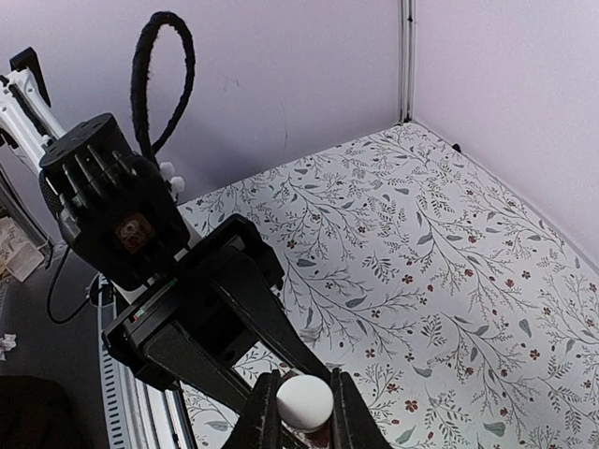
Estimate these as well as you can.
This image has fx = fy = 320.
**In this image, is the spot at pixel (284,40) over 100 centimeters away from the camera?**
No

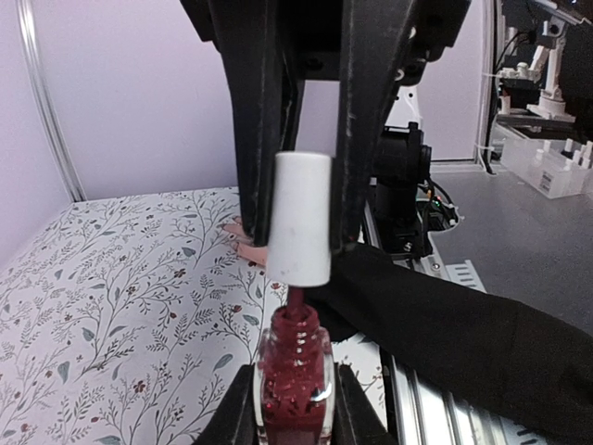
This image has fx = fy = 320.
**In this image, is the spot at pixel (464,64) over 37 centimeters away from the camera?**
Yes

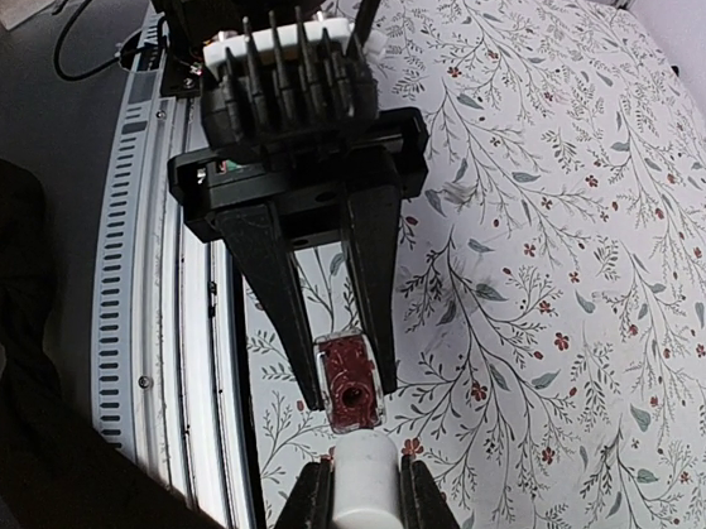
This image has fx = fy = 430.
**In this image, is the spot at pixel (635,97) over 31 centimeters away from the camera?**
Yes

